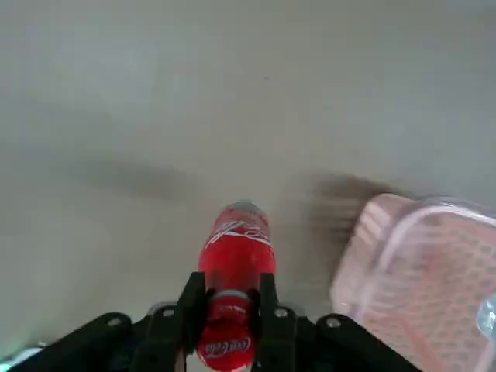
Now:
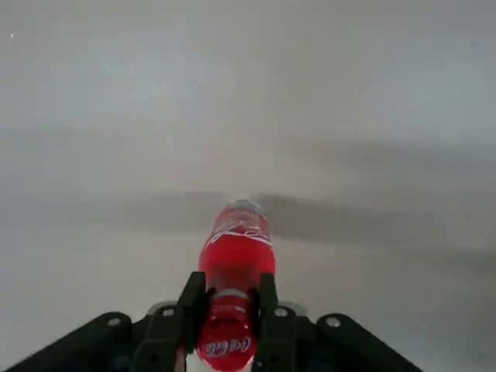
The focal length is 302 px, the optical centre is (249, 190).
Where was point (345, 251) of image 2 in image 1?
[182, 198]
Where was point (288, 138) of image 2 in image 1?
[151, 114]
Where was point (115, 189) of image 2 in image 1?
[31, 127]
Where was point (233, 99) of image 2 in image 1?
[118, 81]
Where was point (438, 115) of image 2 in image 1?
[247, 117]
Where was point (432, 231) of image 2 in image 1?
[239, 194]
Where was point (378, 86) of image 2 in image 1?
[211, 91]
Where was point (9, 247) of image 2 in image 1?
out of view
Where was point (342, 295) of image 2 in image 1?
[178, 230]
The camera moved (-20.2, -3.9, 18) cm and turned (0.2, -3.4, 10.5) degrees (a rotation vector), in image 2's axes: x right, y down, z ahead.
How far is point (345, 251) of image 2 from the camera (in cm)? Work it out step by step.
Match in image 1: (182, 198)
Lens distortion: small
With the camera's turn undone = (182, 198) rotated by (-0.2, 3.4, -10.5) degrees = (203, 209)
Shift in x = 203 - 345 = -142 px
Pixels from centre = 203 - 249 = -46 px
Depth = (focal length * move right - pixels from centre * move ahead) / shift = (302 * (-20.2) - (-46) * 18) / (-142) = (-6100.4 - (-828)) / (-142) = -5272.4 / (-142) = 37.1 cm
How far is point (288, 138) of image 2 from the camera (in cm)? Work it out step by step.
Match in image 1: (151, 114)
Lens distortion: small
With the camera's turn undone = (151, 114) rotated by (-0.2, 3.4, -10.5) degrees = (159, 134)
Shift in x = 159 - 288 = -129 px
Pixels from centre = 159 - 249 = -90 px
Depth = (focal length * move right - pixels from centre * move ahead) / shift = (302 * (-20.2) - (-90) * 18) / (-129) = (-6100.4 - (-1620)) / (-129) = -4480.4 / (-129) = 34.7 cm
